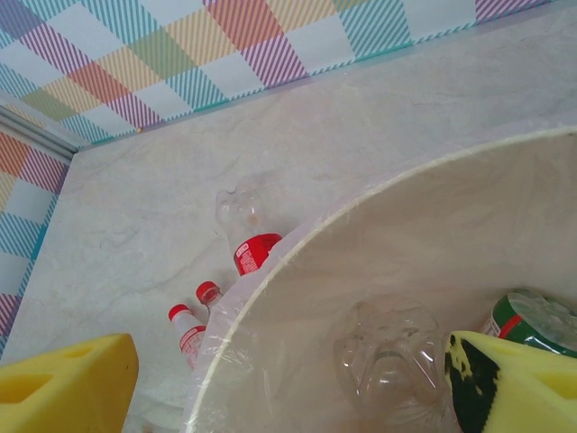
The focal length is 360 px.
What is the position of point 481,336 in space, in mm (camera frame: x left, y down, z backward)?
(-48, 29, -85)

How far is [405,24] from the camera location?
1.689 feet

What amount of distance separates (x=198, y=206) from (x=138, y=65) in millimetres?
285

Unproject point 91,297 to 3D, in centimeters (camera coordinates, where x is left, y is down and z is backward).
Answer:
(36.0, 14.8, -65.7)

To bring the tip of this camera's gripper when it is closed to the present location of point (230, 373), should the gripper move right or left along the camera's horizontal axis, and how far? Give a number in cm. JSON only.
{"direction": "left", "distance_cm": 2.3}

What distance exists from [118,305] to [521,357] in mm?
649

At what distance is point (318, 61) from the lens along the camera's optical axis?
593 millimetres

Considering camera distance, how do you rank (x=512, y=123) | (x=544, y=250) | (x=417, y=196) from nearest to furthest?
(x=417, y=196) → (x=544, y=250) → (x=512, y=123)

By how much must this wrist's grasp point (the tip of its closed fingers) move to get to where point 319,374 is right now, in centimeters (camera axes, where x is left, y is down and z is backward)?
(-1.6, 4.1, -7.9)

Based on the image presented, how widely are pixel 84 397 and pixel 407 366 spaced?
148 mm

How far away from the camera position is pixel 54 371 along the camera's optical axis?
71mm

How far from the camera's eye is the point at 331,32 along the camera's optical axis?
1.766ft

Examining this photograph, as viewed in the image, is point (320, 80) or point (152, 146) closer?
point (320, 80)

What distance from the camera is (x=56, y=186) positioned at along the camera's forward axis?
90.8 cm

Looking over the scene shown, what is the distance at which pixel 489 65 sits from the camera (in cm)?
45.3

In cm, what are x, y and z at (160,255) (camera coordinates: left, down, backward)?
(21.2, 6.5, -60.9)

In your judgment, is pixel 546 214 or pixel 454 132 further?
pixel 454 132

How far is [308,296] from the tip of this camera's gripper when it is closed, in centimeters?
6.3

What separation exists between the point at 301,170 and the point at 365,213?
0.403 meters

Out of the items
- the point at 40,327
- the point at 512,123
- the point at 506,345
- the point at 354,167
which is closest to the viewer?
the point at 506,345

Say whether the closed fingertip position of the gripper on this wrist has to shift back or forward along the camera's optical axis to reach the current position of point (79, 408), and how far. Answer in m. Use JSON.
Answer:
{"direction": "back", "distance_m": 0.023}

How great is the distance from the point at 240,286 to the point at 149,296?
1.628ft

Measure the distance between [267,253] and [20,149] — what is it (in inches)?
30.26

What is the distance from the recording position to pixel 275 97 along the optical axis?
2.038ft

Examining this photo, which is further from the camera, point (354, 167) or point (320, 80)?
point (320, 80)

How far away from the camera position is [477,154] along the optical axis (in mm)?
121

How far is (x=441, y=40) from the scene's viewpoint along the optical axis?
0.507 meters
